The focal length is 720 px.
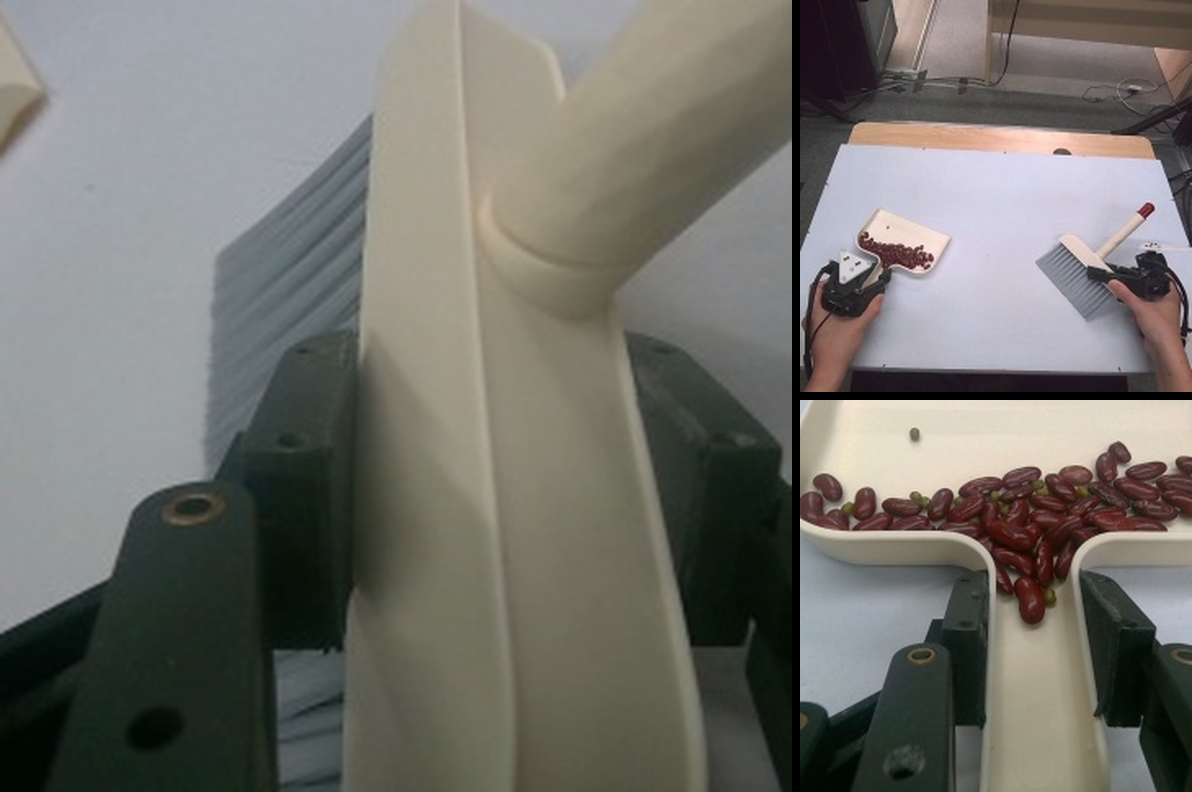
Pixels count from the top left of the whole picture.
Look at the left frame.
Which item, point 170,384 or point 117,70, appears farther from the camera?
point 117,70

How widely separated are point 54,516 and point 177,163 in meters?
0.11

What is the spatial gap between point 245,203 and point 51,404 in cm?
8.0

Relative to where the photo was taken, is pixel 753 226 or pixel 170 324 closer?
pixel 753 226

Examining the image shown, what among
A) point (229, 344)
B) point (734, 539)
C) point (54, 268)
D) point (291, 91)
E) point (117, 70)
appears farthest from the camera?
point (117, 70)

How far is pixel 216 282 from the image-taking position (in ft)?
0.62

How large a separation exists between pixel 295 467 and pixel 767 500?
0.05 metres

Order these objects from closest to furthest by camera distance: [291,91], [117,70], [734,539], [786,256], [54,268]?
[734,539] < [786,256] < [291,91] < [54,268] < [117,70]

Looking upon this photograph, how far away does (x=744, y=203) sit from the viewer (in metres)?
0.12

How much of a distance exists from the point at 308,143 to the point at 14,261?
13.3 cm

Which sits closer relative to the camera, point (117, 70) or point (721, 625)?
point (721, 625)

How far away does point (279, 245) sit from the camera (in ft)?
0.59

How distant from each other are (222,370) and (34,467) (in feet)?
0.23

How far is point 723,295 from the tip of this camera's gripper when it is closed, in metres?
0.04

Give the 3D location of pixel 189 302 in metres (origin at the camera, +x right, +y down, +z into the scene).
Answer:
(-0.054, -0.025, 0.191)

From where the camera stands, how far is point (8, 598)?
182 mm

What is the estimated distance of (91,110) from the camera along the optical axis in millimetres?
280

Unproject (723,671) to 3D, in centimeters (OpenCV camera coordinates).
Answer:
(4.0, 3.3, 8.4)

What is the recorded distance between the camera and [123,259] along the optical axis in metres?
0.22

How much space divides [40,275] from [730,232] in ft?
0.71

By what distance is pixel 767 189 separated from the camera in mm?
116

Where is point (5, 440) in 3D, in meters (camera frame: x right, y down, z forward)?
(-0.114, 0.013, 0.213)

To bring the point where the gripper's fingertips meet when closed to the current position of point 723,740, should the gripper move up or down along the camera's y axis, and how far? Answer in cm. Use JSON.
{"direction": "down", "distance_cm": 3.5}

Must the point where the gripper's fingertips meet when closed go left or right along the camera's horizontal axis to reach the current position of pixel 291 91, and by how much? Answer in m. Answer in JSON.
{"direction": "left", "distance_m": 0.044}

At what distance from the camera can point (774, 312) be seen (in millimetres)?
107

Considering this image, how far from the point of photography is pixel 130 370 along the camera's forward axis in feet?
0.63

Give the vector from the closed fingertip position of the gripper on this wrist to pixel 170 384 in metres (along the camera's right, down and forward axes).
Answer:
(-0.070, -0.009, 0.069)
